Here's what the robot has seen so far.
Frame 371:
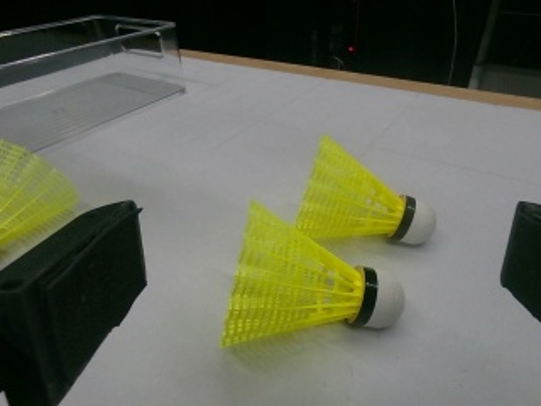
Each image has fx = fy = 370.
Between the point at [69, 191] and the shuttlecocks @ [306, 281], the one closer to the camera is the shuttlecocks @ [306, 281].
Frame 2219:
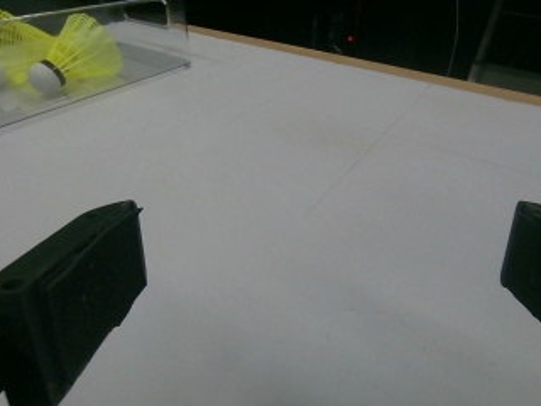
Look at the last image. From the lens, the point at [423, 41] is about 1521 millimeters away.
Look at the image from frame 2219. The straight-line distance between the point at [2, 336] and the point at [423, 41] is 1767 millimeters.
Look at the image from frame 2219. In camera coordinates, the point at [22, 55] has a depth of 313 millimeters.
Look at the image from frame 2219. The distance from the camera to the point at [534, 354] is 148 millimeters.
